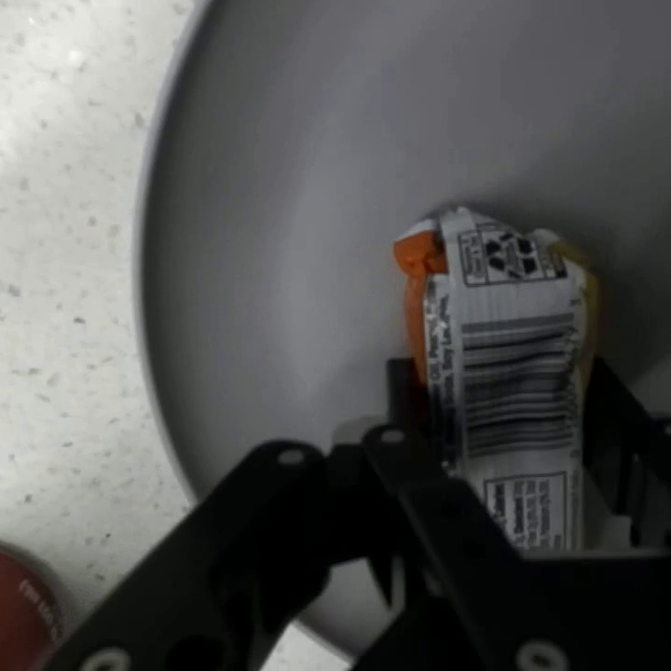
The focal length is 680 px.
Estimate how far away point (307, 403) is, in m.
0.183
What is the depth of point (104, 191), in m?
0.164
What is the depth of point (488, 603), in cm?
7.7
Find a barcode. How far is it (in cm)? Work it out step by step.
Location: (521, 350)
Endpoints: (464, 388), (570, 381)
Size in pixels = sqrt((570 - 464)^2 + (388 - 381)^2) = 106 px
Real size: about 2.3 cm
Distance from the camera = focal length * real size / size in pixels = 680 * 2.3 / 106 = 14.8 cm
